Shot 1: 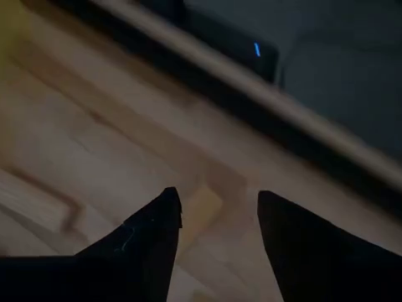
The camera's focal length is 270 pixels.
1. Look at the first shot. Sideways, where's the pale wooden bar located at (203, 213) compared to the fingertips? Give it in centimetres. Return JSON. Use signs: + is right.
{"right_cm": -0.4}
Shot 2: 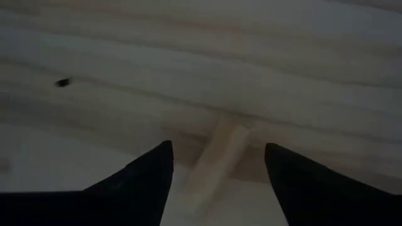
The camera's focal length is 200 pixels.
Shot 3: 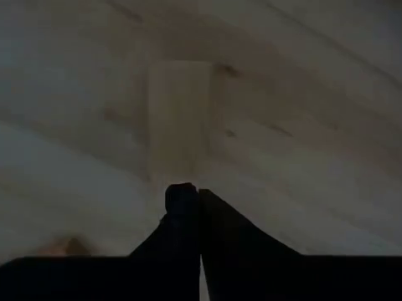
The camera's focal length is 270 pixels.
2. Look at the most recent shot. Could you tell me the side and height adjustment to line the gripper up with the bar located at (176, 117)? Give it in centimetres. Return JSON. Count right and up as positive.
{"right_cm": -0.9, "up_cm": 2.6}
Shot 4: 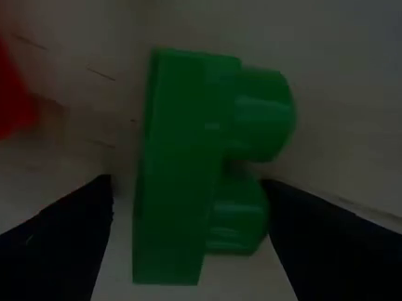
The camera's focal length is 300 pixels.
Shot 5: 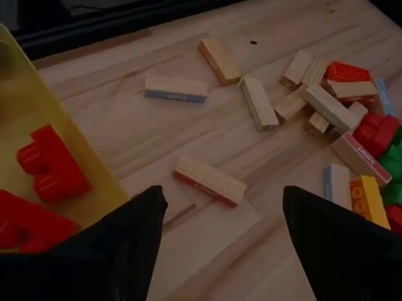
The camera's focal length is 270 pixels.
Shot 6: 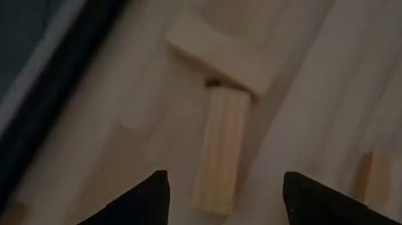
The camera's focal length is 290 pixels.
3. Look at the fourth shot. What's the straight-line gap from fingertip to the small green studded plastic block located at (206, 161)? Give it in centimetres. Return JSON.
{"value_cm": 3.3}
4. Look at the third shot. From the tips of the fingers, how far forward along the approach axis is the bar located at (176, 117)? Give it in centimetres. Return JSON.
{"value_cm": 3.2}
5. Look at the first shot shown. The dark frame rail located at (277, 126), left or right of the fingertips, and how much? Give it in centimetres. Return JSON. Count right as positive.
{"right_cm": 6.1}
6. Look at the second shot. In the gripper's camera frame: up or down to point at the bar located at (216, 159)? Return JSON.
{"value": "down"}
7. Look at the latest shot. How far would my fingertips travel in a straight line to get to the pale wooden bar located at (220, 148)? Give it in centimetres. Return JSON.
{"value_cm": 7.7}
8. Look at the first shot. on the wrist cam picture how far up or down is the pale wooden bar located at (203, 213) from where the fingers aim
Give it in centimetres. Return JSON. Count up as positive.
{"up_cm": -7.2}
